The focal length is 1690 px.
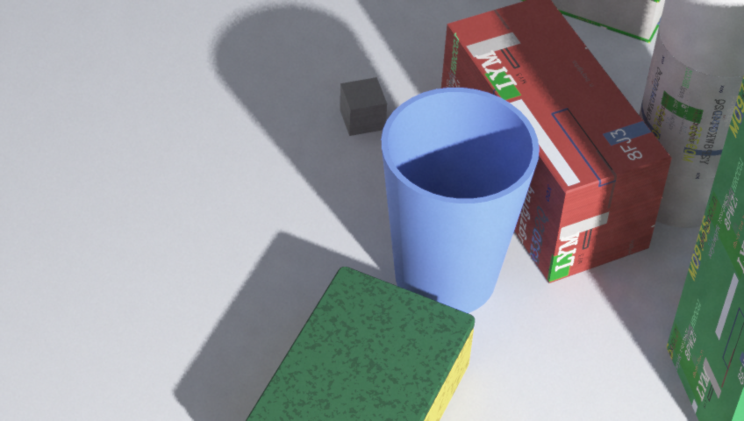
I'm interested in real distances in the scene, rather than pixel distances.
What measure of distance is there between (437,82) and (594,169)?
0.166 metres

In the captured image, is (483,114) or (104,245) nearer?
(483,114)

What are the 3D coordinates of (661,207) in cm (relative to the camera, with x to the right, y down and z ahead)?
(15.5, -0.2, 90.8)

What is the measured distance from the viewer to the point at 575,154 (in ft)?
2.780

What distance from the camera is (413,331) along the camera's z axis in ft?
2.673

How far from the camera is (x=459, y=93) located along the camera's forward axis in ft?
2.734

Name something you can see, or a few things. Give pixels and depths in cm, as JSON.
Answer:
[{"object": "cube", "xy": [362, 106], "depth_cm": 93.6}]

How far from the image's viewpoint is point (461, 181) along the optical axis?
872mm

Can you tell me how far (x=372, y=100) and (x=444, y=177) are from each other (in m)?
0.090

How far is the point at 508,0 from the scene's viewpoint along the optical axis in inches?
40.48

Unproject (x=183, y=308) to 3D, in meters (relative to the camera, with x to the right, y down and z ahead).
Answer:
(-0.096, 0.050, 0.868)

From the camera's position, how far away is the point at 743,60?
0.820 m

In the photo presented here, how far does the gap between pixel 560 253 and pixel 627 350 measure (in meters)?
0.060

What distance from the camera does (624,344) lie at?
0.863 metres

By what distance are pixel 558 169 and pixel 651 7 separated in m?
0.193

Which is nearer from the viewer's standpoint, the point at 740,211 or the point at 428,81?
the point at 740,211

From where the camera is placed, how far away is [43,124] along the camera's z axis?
37.32 inches
